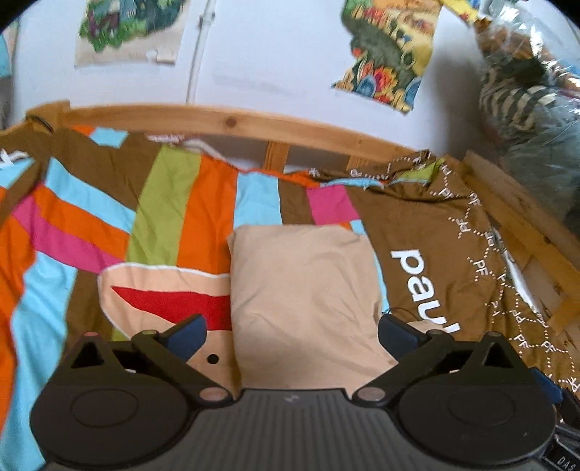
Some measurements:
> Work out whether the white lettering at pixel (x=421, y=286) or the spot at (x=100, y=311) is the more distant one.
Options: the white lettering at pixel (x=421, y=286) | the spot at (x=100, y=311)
the white lettering at pixel (x=421, y=286)
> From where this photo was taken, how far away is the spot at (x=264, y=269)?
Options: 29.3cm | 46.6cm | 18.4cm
29.3cm
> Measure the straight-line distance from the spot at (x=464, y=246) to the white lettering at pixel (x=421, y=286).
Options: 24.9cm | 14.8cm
14.8cm
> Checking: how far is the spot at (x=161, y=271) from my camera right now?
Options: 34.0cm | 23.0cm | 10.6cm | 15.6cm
34.0cm
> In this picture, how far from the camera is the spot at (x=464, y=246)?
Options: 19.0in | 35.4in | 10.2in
19.0in
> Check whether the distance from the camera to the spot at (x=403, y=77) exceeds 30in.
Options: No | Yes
No
